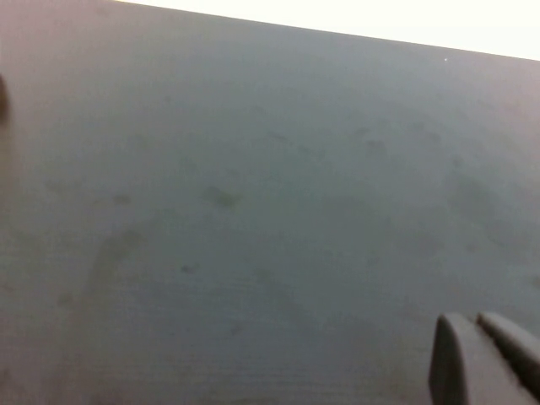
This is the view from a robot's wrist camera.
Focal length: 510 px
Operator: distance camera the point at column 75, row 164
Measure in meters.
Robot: 0.350
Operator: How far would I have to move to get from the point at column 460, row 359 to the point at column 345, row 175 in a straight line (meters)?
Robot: 0.301
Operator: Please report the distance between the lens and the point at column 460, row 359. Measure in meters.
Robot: 0.095
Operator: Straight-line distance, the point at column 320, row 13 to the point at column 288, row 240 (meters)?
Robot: 0.343
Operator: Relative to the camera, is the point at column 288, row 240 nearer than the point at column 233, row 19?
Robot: yes
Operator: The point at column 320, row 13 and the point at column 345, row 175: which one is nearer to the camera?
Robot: point at column 345, row 175
